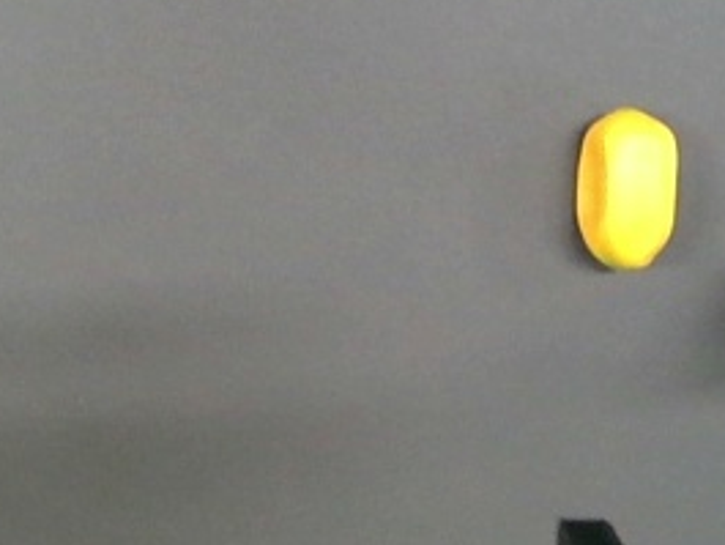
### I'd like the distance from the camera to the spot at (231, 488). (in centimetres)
61.0 centimetres

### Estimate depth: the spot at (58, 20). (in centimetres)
54.2 centimetres

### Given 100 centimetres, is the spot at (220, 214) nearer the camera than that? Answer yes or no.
yes

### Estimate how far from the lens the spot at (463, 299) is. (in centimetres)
58.6 centimetres

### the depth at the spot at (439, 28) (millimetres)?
549 millimetres

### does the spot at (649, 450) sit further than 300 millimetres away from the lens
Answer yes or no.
yes

